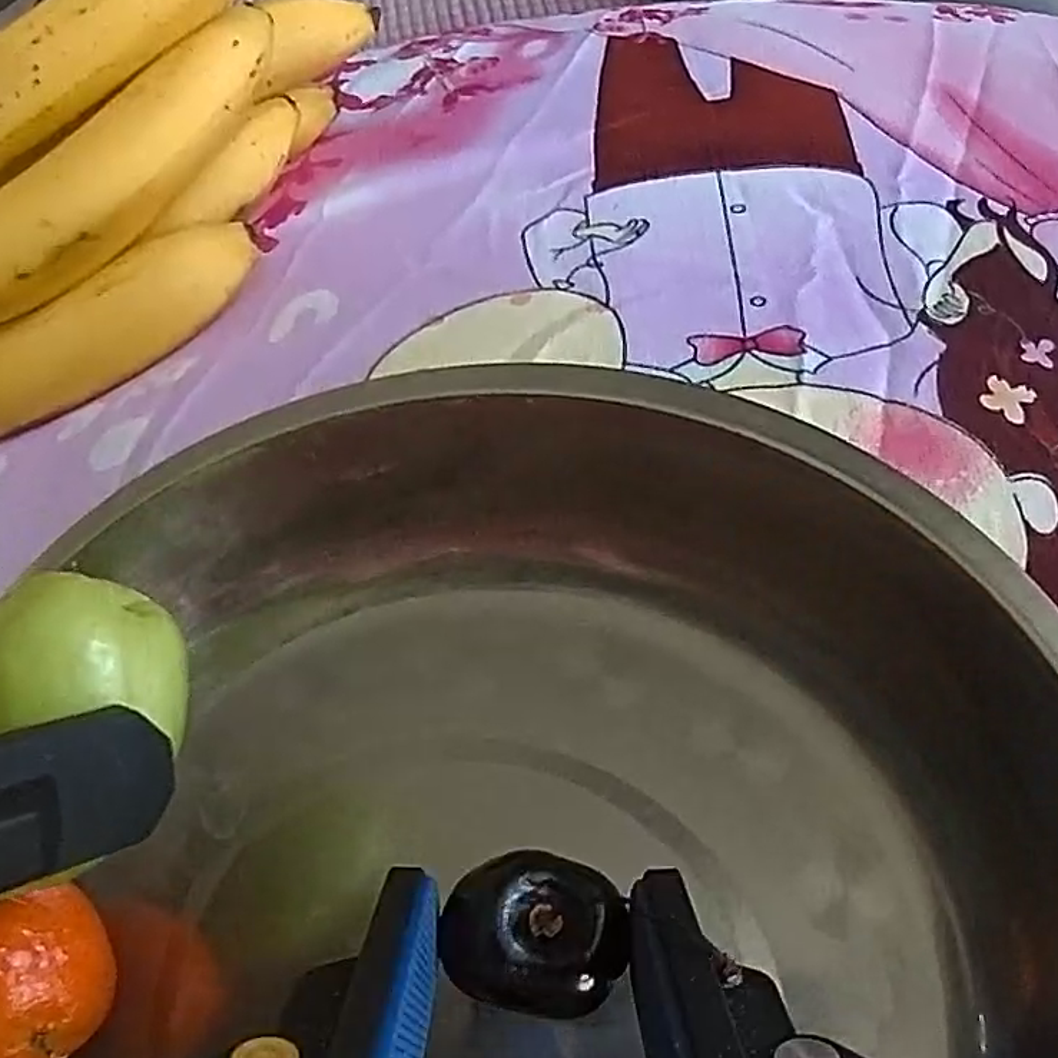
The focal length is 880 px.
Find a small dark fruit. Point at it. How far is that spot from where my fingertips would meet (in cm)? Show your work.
Where the fingertips would meet: at (530, 904), depth: about 12.9 cm
Small dark fruit: at (534, 928), depth: about 11.6 cm
Forward = object depth - fingertip depth = 11.6 - 12.9 = -1.3 cm
Right of the fingertips: about 0.0 cm
Down from the fingertips: about 0.0 cm
Distance = sqrt(forward^2 + right^2 + down^2) = sqrt((-1.3)^2 + 0.0^2 + 0.0^2) = 1.3 cm
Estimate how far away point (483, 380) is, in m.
0.153
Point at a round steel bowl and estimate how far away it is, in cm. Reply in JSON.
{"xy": [630, 624], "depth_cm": 16.0}
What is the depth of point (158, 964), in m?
0.150
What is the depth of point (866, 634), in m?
0.137
